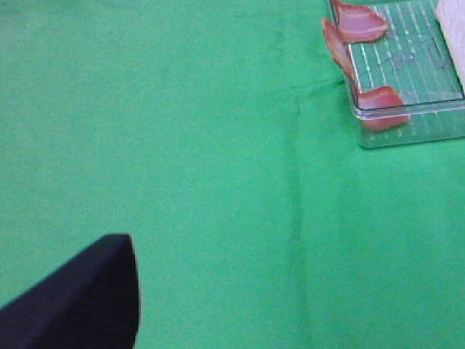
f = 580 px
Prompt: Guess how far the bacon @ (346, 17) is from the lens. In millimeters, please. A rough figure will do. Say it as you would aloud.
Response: five hundred forty millimetres

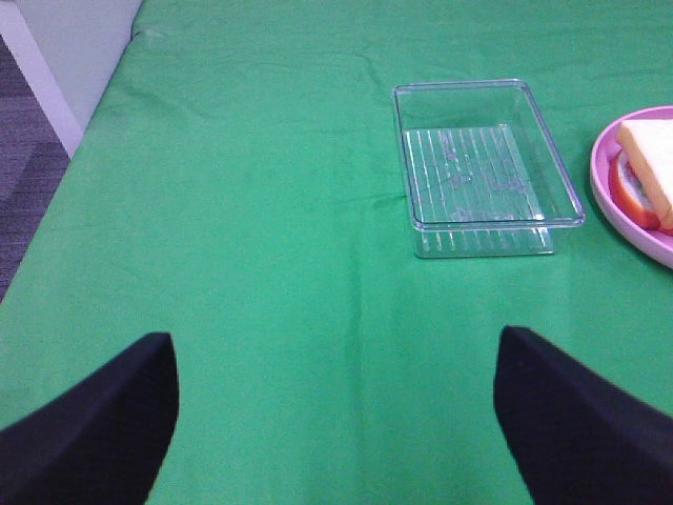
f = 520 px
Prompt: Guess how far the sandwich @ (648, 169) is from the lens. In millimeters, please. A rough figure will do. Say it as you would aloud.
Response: four hundred thirty-seven millimetres

